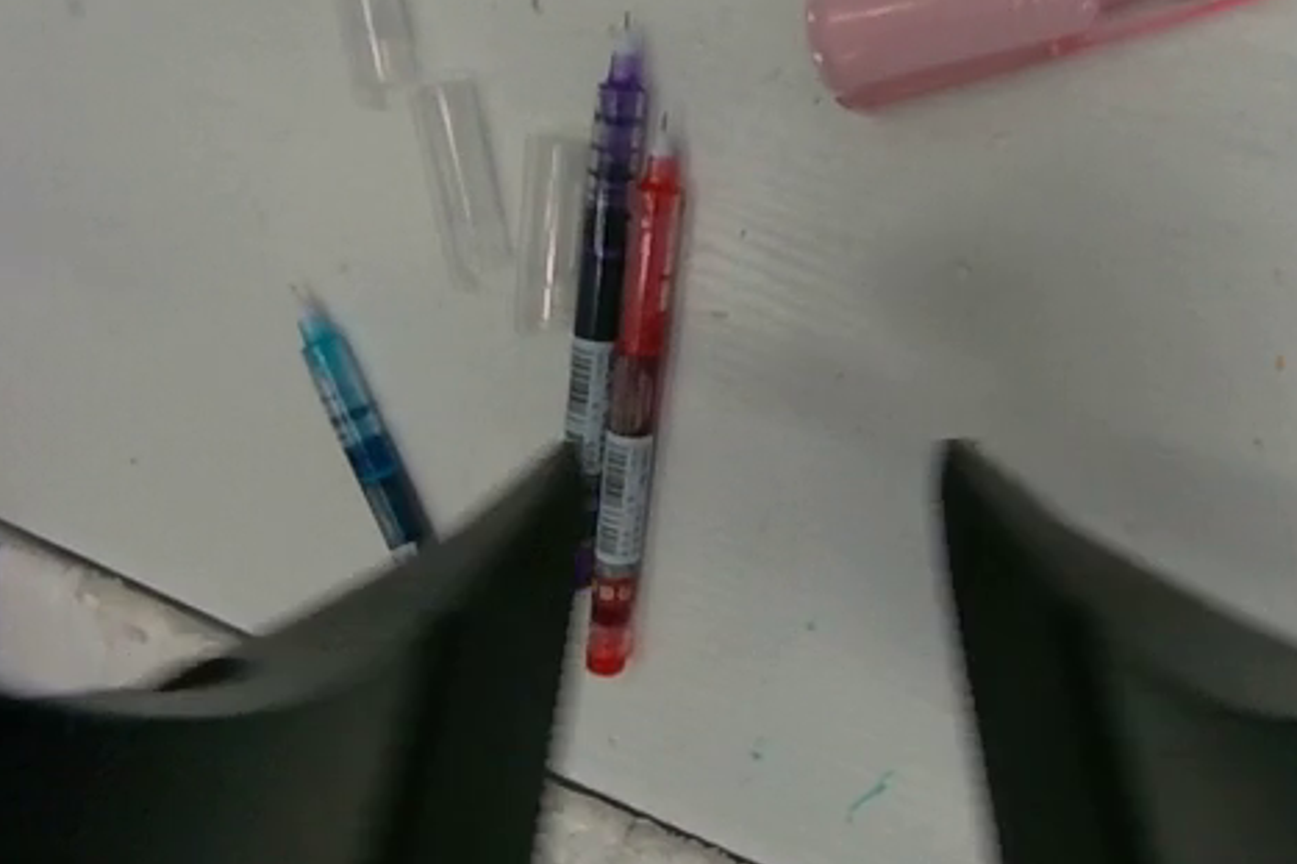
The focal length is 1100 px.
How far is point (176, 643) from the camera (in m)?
0.287
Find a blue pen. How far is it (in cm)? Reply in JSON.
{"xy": [348, 404], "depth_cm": 25.0}
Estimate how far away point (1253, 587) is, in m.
0.202
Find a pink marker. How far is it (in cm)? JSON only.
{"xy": [959, 6], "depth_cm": 18.2}
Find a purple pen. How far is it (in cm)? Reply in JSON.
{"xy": [620, 118], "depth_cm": 21.5}
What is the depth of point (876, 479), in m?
0.220
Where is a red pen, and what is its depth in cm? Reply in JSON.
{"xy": [656, 209], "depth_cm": 21.7}
